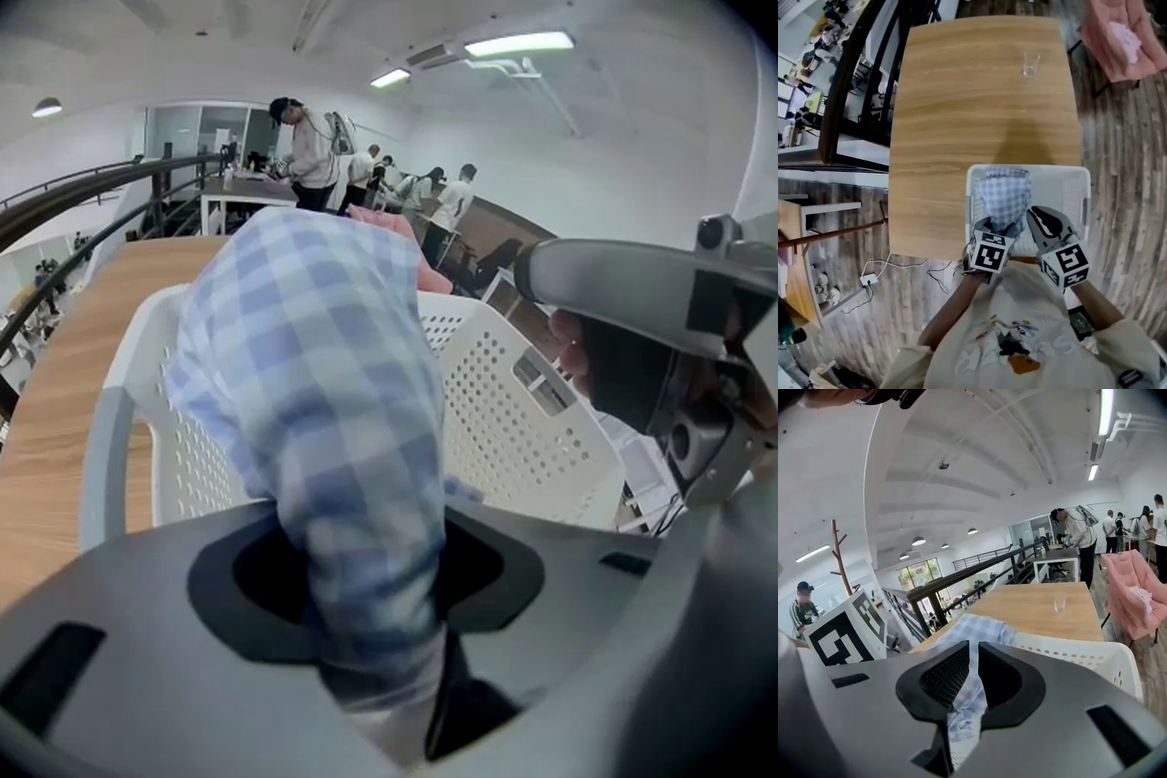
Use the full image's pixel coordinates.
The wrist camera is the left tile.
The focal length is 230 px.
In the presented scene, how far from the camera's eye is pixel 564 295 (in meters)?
0.069

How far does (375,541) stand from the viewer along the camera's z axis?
0.067 metres

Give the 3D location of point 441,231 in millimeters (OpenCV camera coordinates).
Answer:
(725, -2061, 2654)

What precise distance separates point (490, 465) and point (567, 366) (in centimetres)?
22.6

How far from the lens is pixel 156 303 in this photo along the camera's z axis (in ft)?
0.325

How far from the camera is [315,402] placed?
0.066 meters

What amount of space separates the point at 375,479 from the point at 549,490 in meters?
0.263

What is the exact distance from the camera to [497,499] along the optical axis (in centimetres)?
28.2

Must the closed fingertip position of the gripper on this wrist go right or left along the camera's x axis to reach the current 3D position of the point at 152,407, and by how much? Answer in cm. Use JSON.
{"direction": "left", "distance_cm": 13.0}

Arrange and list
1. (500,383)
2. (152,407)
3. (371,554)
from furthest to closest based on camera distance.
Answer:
(500,383)
(152,407)
(371,554)

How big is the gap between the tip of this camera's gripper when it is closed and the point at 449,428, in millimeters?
253

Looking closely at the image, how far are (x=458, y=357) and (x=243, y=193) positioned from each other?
2142mm

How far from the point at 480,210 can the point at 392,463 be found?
13.964ft

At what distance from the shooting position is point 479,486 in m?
0.306

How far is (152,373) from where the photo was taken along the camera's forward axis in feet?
0.310

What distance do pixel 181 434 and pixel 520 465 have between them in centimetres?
34.3

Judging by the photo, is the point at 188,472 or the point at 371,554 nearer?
the point at 371,554

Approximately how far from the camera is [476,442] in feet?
1.012

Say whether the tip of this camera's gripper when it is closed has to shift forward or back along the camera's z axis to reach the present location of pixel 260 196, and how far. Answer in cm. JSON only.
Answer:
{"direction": "forward", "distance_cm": 119.6}

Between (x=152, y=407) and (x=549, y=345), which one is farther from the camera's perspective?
(x=549, y=345)

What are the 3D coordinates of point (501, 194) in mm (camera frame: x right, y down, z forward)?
(1710, -2786, 2587)

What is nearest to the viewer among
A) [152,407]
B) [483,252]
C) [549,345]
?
[152,407]

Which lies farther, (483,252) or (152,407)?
(483,252)

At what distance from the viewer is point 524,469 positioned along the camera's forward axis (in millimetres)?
255

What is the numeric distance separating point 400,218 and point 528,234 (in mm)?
2184

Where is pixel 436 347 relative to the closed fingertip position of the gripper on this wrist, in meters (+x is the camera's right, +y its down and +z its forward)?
(0.068, -0.108, 0.195)

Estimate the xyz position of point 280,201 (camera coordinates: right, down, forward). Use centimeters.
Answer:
(-82.4, -149.2, 137.6)
